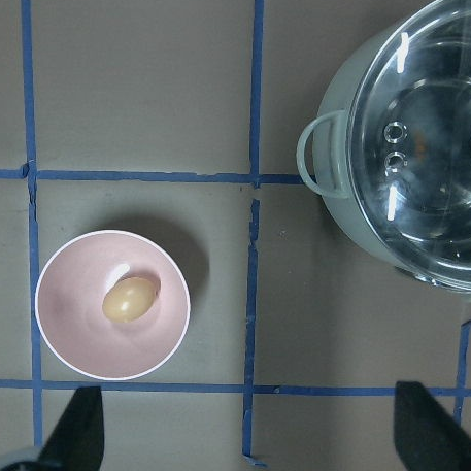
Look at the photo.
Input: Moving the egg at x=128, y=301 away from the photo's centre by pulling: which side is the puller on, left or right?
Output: Left
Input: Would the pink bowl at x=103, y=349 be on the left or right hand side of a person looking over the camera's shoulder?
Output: Left
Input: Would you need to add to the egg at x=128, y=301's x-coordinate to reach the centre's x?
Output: Yes
